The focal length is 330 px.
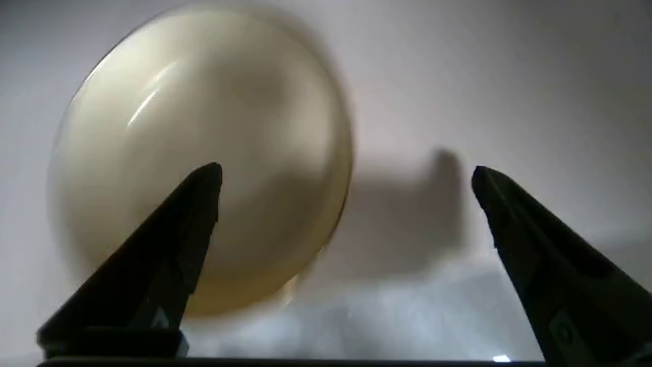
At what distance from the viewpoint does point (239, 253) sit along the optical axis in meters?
0.164

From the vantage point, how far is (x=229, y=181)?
6.73 inches

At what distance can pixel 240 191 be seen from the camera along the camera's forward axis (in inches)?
6.68

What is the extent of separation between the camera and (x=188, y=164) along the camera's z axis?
6.99 inches

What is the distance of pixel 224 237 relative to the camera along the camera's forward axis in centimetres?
16.6
